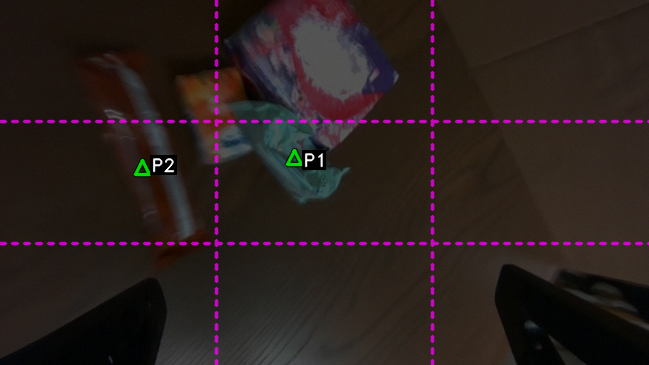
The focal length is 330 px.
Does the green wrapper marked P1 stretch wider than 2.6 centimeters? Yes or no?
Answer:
Yes.
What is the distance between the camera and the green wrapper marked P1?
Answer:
Approx. 28.4 centimeters.
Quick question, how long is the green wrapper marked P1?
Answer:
Approx. 11.3 centimeters.
